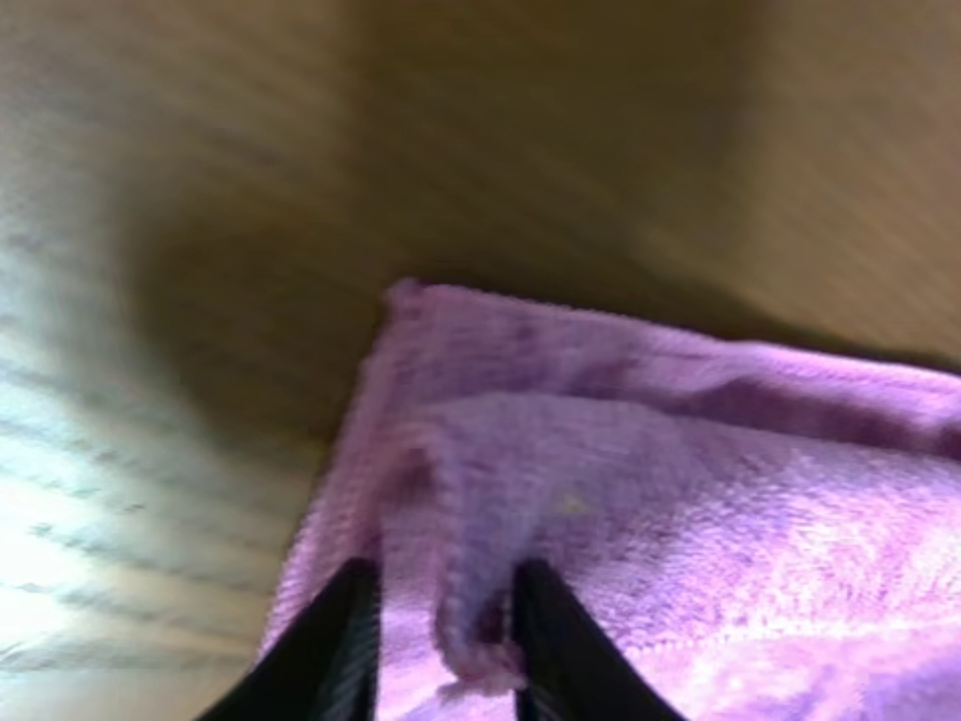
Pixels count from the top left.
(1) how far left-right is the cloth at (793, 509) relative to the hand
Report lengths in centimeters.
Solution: 6.9 cm to the right
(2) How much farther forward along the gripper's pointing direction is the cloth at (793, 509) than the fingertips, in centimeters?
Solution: Approx. 2.9 cm
